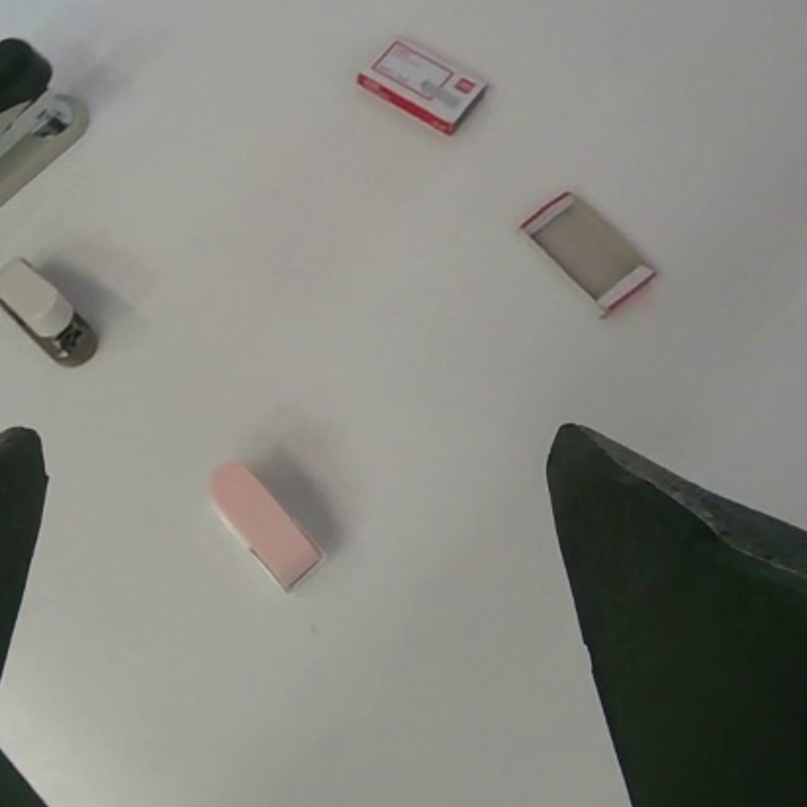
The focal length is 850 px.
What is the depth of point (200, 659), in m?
0.397
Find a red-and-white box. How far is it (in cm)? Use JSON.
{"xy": [410, 77], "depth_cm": 50.3}
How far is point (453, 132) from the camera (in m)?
0.496
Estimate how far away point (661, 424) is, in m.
0.426
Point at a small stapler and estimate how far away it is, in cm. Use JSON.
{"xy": [6, 126], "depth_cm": 46.7}
